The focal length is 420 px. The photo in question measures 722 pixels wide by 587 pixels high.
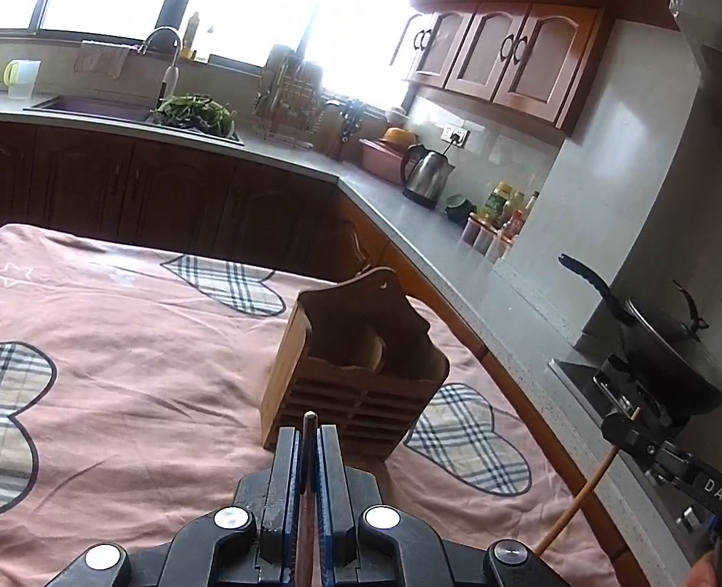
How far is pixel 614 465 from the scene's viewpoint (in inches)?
20.58

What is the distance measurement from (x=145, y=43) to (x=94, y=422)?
1673 mm

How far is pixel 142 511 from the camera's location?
257 millimetres

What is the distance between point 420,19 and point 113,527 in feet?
6.774

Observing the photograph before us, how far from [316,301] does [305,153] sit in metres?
1.394

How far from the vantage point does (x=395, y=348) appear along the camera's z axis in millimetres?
424

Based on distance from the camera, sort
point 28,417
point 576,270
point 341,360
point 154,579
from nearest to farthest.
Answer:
point 154,579, point 28,417, point 341,360, point 576,270

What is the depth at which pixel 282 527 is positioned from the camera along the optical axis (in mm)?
70

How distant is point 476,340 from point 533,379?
6.25 inches

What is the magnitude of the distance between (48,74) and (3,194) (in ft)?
2.241

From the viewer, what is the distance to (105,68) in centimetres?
134.2

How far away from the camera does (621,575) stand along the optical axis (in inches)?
15.63

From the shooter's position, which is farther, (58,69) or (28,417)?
(58,69)

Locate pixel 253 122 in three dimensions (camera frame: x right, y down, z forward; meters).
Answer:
(-0.439, -0.749, 1.657)

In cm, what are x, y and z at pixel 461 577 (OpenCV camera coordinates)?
(2.0, 5.0, 6.1)

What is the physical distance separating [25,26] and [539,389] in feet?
7.845

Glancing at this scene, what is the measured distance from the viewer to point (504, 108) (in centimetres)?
120.4

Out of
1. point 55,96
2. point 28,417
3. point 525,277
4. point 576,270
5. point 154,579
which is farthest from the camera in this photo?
point 55,96

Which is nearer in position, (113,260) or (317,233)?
(113,260)

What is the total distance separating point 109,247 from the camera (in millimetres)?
560

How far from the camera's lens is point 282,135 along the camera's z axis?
66.38 inches

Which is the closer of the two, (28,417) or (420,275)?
(28,417)

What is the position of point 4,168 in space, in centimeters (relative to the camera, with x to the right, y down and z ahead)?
(-114.4, -45.6, 95.7)
